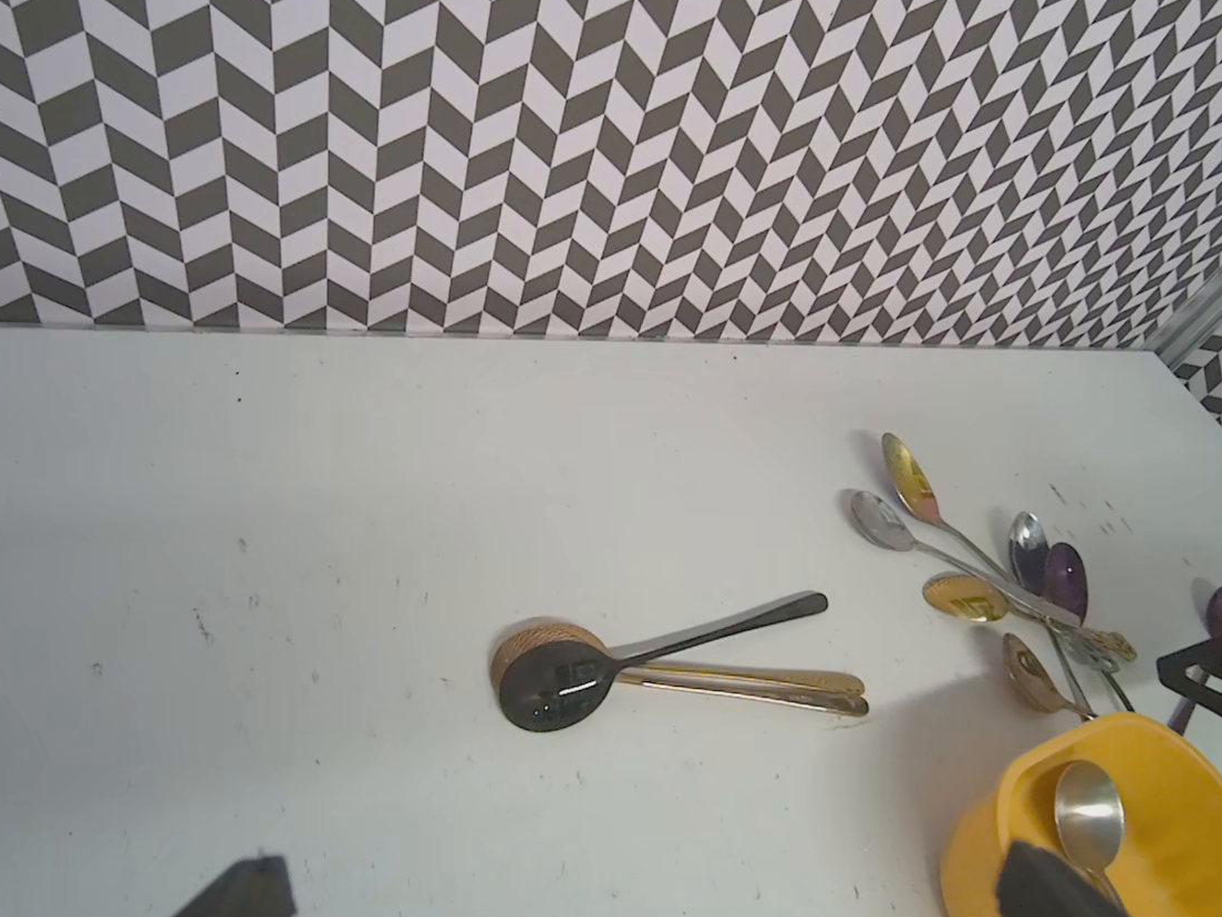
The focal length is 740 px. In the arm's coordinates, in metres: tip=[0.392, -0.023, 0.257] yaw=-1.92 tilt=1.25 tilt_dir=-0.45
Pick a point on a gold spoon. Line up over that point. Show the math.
Gold spoon: pixel (745, 690)
Going straight down, the gripper lands: below the picture
Gap right in the picture ≈ 0.157 m
Gap up in the picture ≈ 0.159 m
Picture right, in the arm's axes = (cos(yaw), sin(yaw)) = (cos(-1.92), sin(-1.92)) = (-0.342, -0.940)
Picture up, in the arm's axes = (-sin(yaw), cos(yaw)) = (0.940, -0.342)
Move = gap right × picture right + gap up × picture up = 0.157 × (-0.342, -0.940) + 0.159 × (0.940, -0.342) = (0.096, -0.202) m
Target = tip + move = (0.392, -0.023) + (0.096, -0.202) = (0.488, -0.225) m
Length of the move = √(0.096² + (-0.202)²) = 0.224 m
Lined up before moving (within 0.02 m)? 0.224 ≥ 0.02, so no
